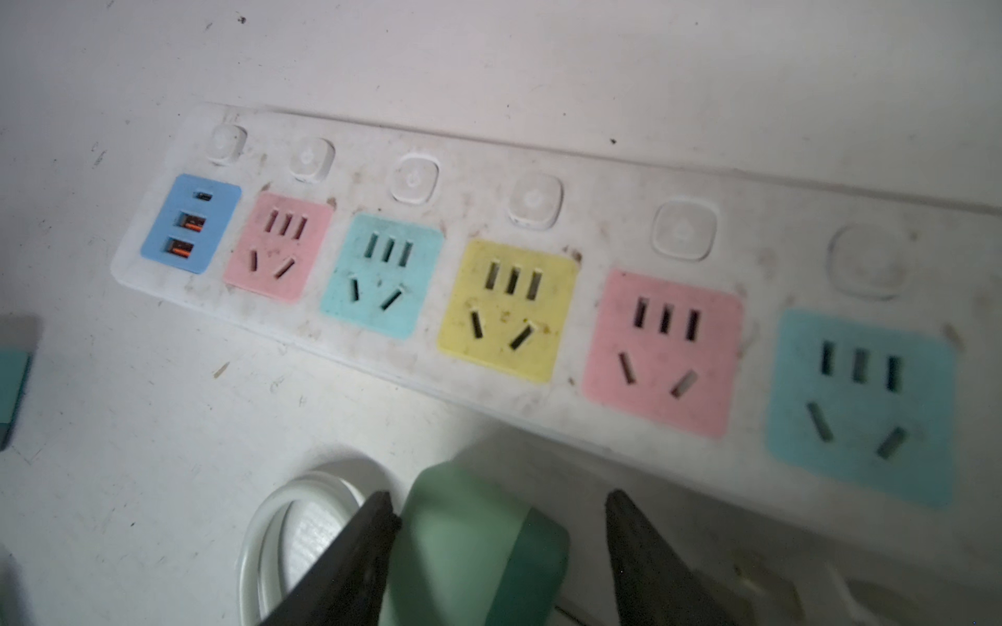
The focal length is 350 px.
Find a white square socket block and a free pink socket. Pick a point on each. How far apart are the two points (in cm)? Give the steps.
White square socket block: at (763, 264), depth ≈ 8.9 cm
Free pink socket: at (663, 357), depth ≈ 8.9 cm
Offset across the image ≈ 3.4 cm
Depth offset = 8.9 - 8.9 = 0.0 cm
Straight-line distance = √(offset across the image² + depth offset²) = √(3.4² + 0.0²) = 3.4 cm
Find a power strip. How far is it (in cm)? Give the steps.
Pixel: (749, 335)
Edges: (552, 437), (641, 165)
Span in the image = √((641 - 552)² + (437 - 165)²) = 286 px
True span ≈ 7.6 cm
Distance from the camera = focal length × true span / span in the image = 350 × 7.6 / 286 = 9.3 cm
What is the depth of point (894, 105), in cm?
12.3
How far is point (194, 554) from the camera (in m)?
0.13
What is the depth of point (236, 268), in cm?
12.2
